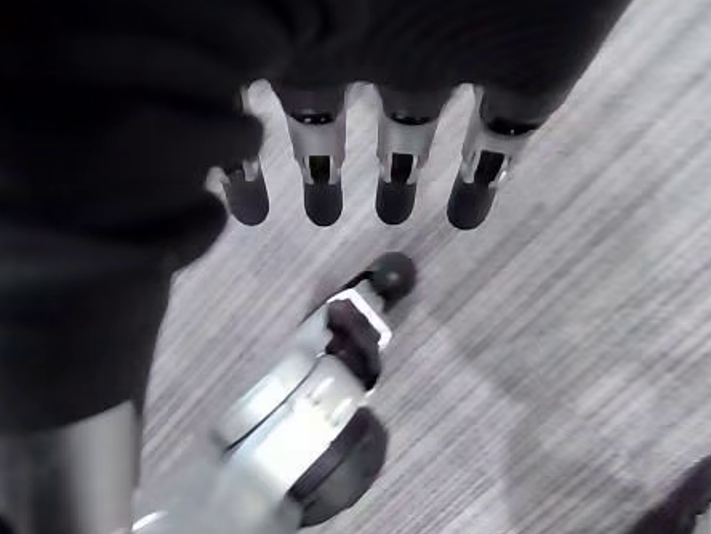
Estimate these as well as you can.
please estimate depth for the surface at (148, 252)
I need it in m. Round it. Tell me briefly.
0.06 m from the camera.
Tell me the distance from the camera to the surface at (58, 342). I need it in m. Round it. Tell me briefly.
Its depth is about 0.07 m.
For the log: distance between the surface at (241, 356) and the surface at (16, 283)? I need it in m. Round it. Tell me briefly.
Roughly 0.57 m.
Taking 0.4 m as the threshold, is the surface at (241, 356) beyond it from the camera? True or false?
true
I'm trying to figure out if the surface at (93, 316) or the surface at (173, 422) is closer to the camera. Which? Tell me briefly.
It looks like the surface at (93, 316) is nearer.
